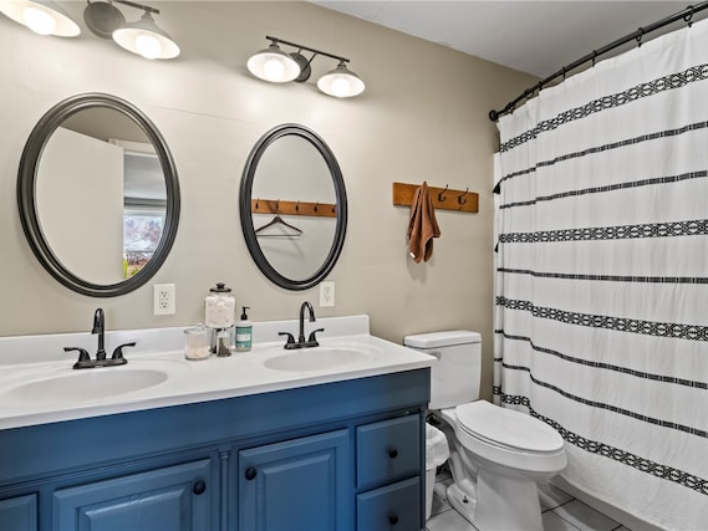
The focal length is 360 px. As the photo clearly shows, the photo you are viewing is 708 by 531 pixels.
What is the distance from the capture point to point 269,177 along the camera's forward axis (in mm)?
1718

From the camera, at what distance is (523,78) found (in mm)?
2543

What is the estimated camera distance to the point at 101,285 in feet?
4.59

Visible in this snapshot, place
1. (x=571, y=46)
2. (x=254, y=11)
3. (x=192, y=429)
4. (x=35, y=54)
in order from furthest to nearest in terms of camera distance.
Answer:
(x=571, y=46), (x=254, y=11), (x=35, y=54), (x=192, y=429)

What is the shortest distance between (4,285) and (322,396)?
122cm

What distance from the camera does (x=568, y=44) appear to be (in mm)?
2195

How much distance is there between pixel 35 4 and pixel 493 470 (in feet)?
8.33

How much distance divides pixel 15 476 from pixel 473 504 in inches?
72.7

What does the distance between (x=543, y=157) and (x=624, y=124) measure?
1.31ft

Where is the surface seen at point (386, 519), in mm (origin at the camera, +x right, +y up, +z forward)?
(120, -961, 1373)

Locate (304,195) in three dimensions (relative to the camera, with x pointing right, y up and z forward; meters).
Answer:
(-0.25, 0.35, 1.81)

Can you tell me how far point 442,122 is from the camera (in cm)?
221

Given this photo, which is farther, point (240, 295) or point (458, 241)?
point (458, 241)

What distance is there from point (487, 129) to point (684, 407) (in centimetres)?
177

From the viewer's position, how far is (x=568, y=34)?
2099mm

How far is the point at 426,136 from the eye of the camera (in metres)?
2.15

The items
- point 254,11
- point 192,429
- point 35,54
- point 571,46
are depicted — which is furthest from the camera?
point 571,46

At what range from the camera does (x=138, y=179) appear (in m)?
1.47

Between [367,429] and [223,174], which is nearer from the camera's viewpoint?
[367,429]

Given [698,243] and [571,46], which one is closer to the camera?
[698,243]

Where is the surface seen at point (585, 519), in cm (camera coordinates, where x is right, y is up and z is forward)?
(116, -127, 185)

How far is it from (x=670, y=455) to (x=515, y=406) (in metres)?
0.78

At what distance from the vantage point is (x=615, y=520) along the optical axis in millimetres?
1837
